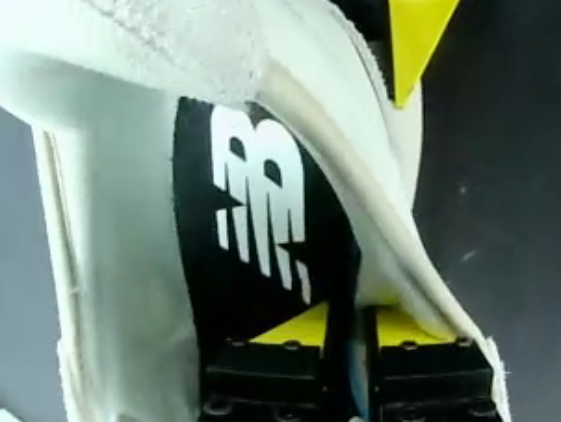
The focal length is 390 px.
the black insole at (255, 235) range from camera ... 11.6 centimetres
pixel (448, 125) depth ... 12.2 centimetres
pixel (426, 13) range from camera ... 7.8 centimetres
